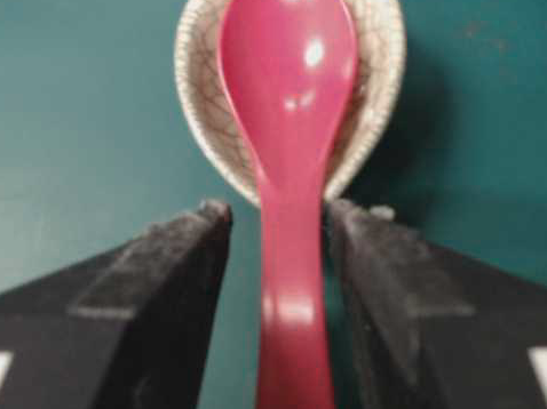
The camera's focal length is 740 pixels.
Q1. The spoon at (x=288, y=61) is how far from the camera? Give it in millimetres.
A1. 199 millimeters

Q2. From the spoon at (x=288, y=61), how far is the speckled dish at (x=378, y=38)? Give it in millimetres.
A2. 25 millimeters

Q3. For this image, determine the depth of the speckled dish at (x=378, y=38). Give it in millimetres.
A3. 200 millimeters

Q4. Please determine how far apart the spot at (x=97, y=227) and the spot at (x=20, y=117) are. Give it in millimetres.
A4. 50 millimeters

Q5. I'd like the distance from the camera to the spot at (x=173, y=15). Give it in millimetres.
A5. 247 millimeters

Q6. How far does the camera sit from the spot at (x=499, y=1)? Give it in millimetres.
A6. 234 millimeters

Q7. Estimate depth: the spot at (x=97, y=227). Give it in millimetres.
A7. 211 millimeters

